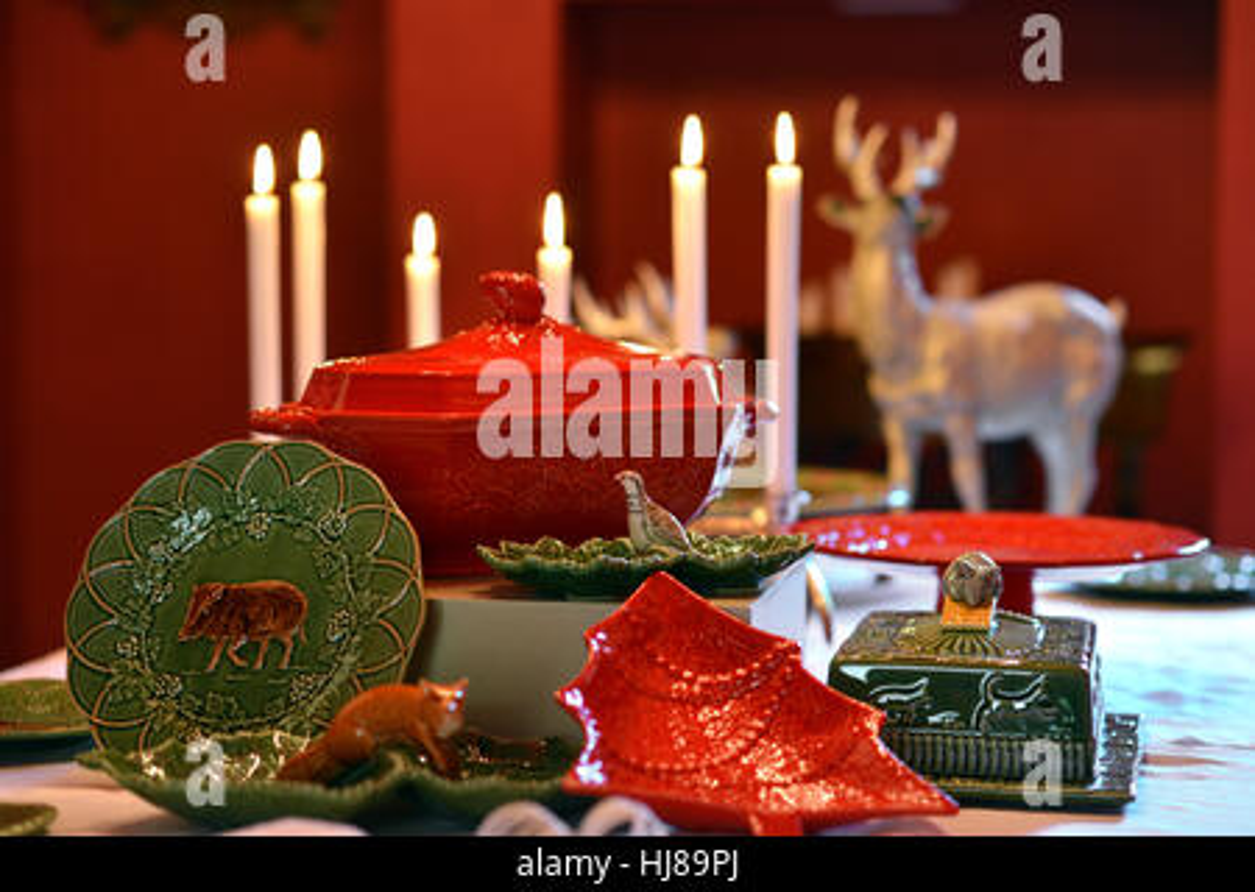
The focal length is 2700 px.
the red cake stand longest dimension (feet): 1
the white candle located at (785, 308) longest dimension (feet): 1
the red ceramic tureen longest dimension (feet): 1
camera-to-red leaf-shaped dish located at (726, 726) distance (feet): 5
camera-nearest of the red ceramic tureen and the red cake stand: red ceramic tureen
